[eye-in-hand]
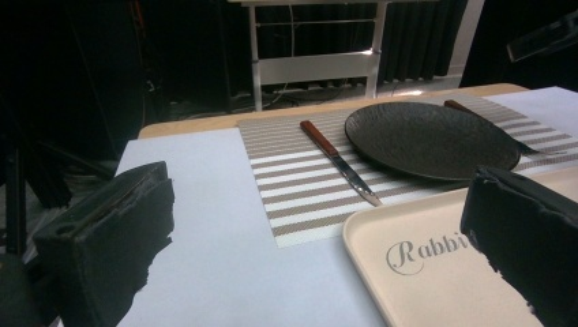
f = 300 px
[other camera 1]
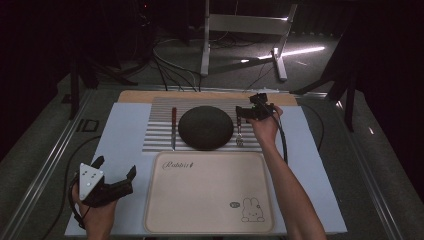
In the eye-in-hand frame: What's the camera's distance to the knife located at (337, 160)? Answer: Roughly 14.3 inches
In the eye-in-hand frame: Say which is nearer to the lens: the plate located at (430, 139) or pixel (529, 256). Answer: Pixel (529, 256)
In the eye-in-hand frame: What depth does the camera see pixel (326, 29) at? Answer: Roughly 81.5 inches
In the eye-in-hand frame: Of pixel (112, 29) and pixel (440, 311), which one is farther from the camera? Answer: Pixel (112, 29)
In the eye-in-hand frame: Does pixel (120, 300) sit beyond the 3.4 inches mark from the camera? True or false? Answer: False
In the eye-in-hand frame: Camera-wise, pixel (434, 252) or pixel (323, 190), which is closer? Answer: Pixel (434, 252)
